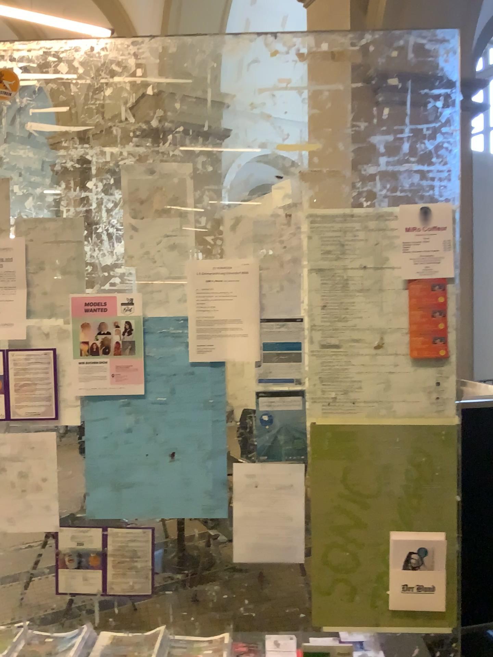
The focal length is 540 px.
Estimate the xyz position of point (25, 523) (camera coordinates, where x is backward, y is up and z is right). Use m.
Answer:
(-1.66, -0.62, -0.67)

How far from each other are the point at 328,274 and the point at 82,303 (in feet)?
2.38

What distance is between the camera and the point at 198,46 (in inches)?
62.2

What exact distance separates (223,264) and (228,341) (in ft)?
0.73

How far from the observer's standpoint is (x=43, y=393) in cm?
161

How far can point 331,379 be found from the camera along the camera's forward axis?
63.1 inches

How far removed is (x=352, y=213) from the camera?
5.26ft

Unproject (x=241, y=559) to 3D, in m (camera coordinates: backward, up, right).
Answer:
(-1.62, -0.71, -0.01)

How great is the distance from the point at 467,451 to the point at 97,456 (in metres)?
1.63

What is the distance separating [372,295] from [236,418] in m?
0.54

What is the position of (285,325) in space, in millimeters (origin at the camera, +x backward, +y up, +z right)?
(-1593, -14, 116)

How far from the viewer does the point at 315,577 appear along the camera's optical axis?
5.32ft

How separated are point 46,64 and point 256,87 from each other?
0.62 m

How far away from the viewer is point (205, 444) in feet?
5.33

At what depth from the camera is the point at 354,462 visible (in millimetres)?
1606

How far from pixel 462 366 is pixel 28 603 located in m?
2.48

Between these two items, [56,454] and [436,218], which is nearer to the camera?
[436,218]

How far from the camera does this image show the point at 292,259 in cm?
160

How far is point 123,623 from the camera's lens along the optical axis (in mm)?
2258
